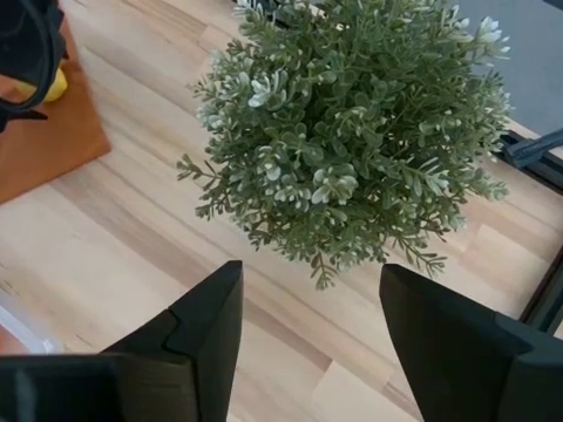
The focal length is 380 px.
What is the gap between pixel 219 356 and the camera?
74 mm

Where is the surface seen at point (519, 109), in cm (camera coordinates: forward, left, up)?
(125.7, -76.9, 32.8)

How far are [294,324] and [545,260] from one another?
23.9cm

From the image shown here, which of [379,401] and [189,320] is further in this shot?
[379,401]

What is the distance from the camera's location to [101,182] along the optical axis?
386mm

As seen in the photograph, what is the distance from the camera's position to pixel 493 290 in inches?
13.99

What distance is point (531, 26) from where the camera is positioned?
4.289 feet

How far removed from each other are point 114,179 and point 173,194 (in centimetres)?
6.4

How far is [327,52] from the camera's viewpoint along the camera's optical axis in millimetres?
181

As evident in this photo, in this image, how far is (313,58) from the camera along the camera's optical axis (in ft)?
0.620

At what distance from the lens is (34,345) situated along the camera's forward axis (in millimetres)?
302

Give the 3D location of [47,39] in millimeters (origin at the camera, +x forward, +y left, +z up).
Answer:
(271, 169, 124)

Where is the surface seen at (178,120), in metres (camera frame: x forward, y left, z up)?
(0.395, 0.107, 0.094)

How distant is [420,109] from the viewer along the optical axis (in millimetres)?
198

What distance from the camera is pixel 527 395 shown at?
5.7 cm

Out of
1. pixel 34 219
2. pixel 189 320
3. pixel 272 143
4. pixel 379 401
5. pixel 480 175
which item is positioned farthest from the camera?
pixel 34 219

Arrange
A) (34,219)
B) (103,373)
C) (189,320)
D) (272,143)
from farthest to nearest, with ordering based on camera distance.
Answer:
(34,219), (272,143), (189,320), (103,373)

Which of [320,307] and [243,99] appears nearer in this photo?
[243,99]

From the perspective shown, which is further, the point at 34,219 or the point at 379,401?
the point at 34,219

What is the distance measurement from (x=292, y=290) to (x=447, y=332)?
0.291m

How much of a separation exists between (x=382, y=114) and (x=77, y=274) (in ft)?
1.086

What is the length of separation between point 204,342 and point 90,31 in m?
0.461

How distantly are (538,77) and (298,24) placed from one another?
1401mm
